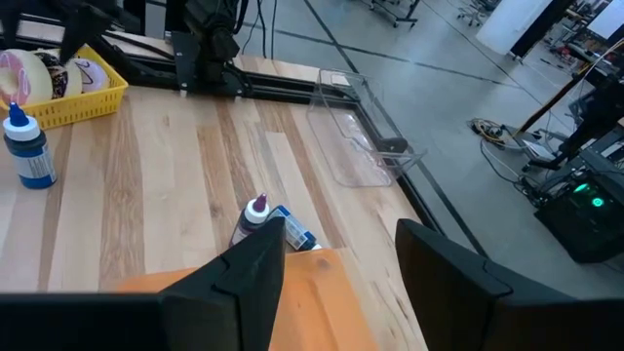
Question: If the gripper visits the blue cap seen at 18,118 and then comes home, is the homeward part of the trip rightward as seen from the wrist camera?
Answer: yes

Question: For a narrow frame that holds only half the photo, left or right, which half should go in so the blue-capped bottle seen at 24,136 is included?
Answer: left

